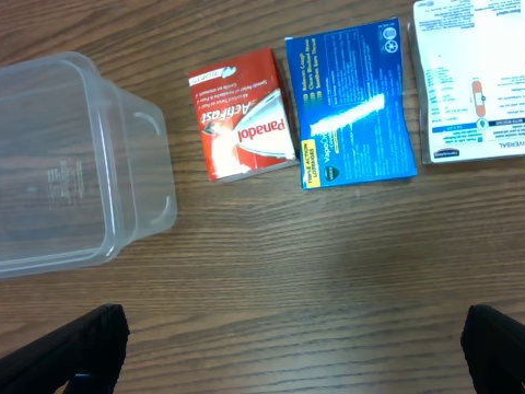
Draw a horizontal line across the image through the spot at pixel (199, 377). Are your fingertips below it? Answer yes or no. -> No
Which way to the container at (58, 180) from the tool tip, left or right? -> left
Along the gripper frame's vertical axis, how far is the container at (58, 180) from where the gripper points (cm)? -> down: 5.5
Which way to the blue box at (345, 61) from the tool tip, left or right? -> right
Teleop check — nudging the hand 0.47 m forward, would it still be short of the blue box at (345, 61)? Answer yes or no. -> No
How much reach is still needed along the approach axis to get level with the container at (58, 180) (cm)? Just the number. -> 23.8
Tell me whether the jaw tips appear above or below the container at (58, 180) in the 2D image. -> Below
